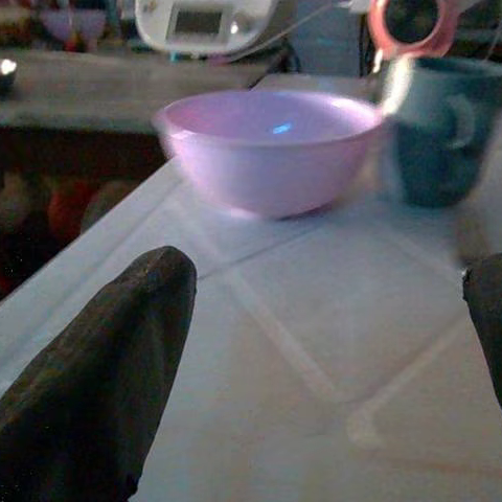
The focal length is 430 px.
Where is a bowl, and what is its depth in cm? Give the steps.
Pixel: (62, 23)
Endpoints: (45, 27), (104, 27)
Size in the image = 104 - 45 = 59 px
True size ≈ 12.8 cm
Depth = focal length * true size / size in the image = 430 * 12.8 / 59 = 93.3 cm
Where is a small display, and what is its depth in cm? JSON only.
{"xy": [204, 23], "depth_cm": 79.8}
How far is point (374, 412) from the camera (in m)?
0.14
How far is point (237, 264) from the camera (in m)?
0.22
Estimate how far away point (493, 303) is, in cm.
8.6
